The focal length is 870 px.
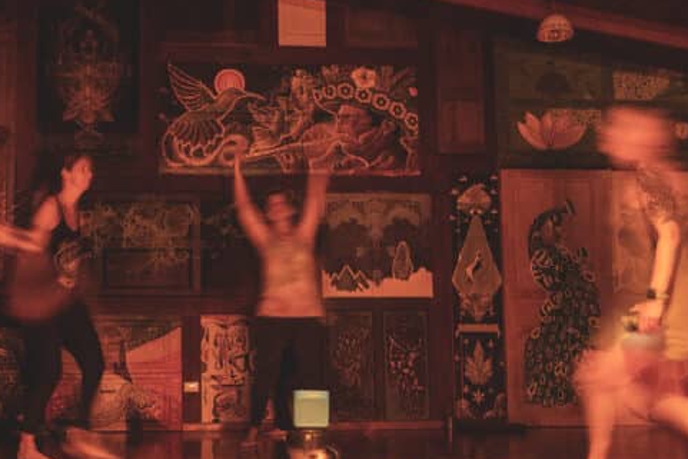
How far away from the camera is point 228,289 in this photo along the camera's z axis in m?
7.74

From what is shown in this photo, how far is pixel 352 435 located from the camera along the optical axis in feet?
23.2

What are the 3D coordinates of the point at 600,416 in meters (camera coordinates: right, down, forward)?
(1.08, 0.80, 3.77)

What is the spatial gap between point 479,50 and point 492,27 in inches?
9.3

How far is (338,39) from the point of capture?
27.6 ft

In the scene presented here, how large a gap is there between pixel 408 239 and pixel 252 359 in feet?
6.05

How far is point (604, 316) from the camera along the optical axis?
840 cm

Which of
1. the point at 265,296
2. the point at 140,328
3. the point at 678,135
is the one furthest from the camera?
the point at 678,135

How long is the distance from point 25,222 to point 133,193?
101 cm

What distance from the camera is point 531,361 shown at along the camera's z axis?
824cm

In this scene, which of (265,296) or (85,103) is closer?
(265,296)

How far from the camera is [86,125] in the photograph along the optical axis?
7.79m

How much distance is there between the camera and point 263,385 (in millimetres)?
5020

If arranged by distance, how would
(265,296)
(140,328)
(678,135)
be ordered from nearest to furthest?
(265,296)
(140,328)
(678,135)

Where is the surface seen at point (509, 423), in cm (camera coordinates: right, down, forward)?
(149, 178, 798)

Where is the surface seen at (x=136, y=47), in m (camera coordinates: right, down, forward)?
(-1.94, -1.68, 8.01)

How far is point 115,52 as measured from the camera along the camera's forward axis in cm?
798

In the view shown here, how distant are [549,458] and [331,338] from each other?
287 centimetres

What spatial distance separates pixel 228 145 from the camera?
7.97 metres

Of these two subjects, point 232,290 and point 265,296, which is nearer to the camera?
point 265,296

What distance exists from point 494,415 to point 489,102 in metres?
2.97

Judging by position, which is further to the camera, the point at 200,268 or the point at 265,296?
the point at 200,268

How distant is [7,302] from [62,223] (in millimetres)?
2745
